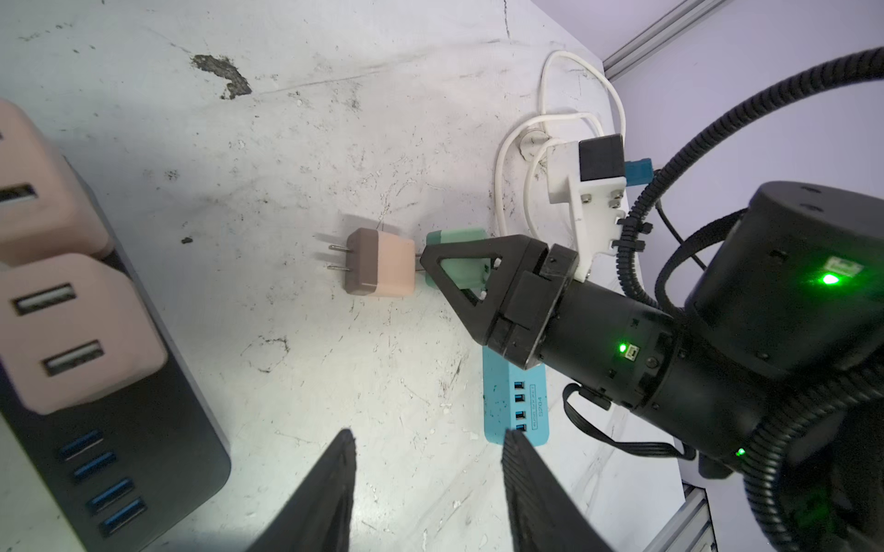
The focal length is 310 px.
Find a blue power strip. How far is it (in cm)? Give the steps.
Pixel: (514, 395)
Edges: (483, 397), (546, 395)
Size in the image = √((546 − 483)² + (397 − 395)²) = 63 px
True size ≈ 5.6 cm
Distance from the camera = focal length × true size ÷ size in the image = 310 × 5.6 ÷ 63 = 27.6 cm
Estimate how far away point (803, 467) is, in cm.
12.8
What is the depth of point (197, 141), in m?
0.186
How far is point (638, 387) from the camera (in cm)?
15.7
